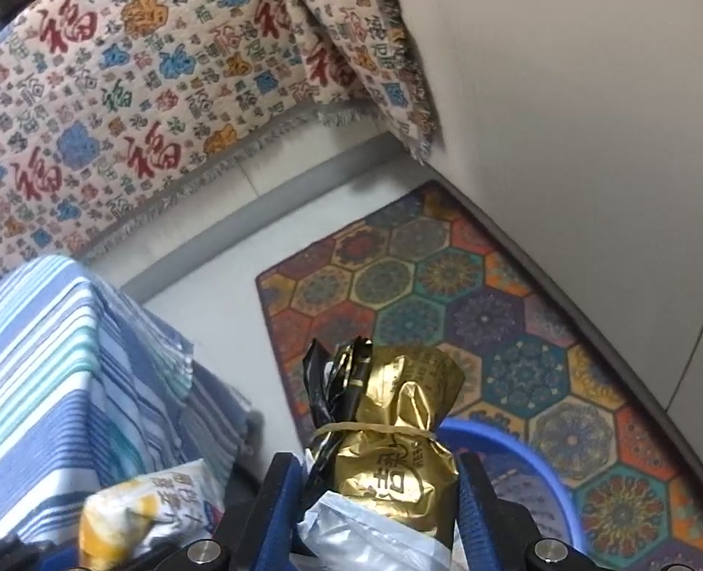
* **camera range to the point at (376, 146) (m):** 1.10
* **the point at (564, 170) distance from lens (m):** 0.43
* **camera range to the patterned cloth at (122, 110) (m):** 0.81
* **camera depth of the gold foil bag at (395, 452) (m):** 0.11
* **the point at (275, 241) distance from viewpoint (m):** 1.10
